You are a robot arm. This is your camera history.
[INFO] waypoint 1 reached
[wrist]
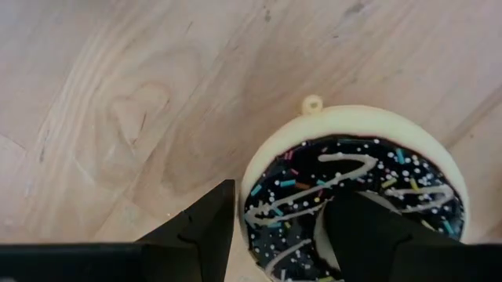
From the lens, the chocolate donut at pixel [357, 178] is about 8.2 cm away.
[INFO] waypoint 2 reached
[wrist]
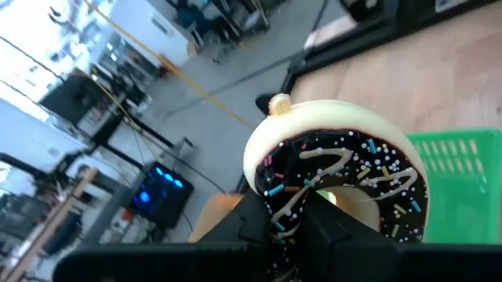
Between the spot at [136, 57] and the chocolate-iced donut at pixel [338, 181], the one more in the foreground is the chocolate-iced donut at pixel [338, 181].
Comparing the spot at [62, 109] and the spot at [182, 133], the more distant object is the spot at [182, 133].
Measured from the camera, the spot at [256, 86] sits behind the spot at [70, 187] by 68.2 cm.
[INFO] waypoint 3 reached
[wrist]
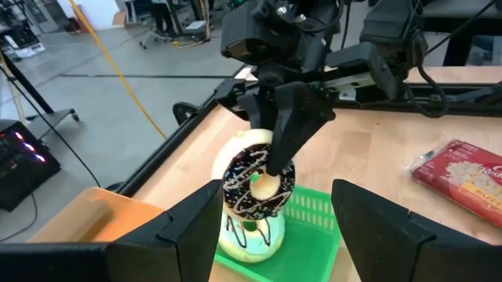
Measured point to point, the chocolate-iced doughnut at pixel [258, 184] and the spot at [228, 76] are 272.8 cm apart.
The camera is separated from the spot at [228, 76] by 281.6 cm.
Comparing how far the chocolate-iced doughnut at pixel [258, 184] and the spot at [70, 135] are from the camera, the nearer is the chocolate-iced doughnut at pixel [258, 184].
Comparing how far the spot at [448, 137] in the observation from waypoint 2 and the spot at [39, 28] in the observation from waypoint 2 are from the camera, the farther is the spot at [39, 28] in the observation from waypoint 2.
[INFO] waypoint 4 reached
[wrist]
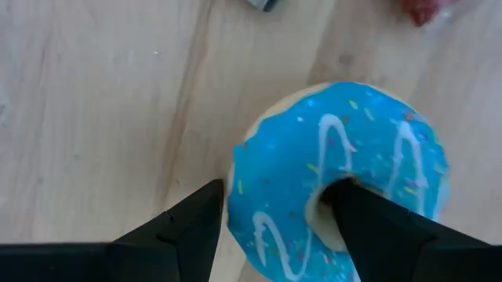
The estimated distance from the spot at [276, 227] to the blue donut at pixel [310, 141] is 3.2 cm.
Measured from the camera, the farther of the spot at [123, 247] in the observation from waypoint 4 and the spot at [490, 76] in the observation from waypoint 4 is the spot at [490, 76] in the observation from waypoint 4.
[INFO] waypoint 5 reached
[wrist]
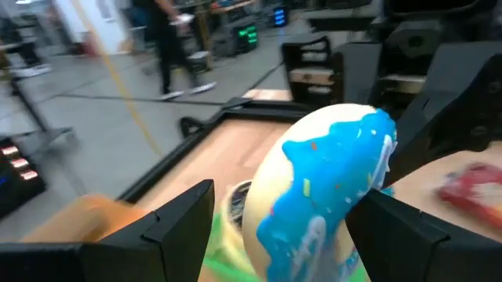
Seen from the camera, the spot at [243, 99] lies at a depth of 63.5 cm.
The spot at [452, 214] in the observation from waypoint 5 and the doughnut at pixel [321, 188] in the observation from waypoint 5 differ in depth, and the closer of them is the doughnut at pixel [321, 188] in the observation from waypoint 5.
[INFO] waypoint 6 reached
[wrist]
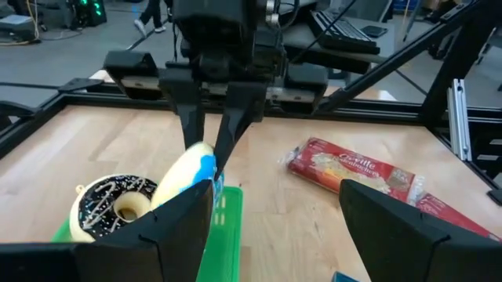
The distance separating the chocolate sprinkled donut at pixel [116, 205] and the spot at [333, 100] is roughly 41.5 cm.
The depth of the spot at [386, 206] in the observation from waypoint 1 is 8.3 cm.
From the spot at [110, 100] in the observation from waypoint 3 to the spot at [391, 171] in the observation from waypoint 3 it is 339.0 cm.
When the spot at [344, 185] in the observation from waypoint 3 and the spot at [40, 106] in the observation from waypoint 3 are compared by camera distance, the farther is the spot at [40, 106] in the observation from waypoint 3.
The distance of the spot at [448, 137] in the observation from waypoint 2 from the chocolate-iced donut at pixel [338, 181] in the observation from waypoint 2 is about 19.8 cm.
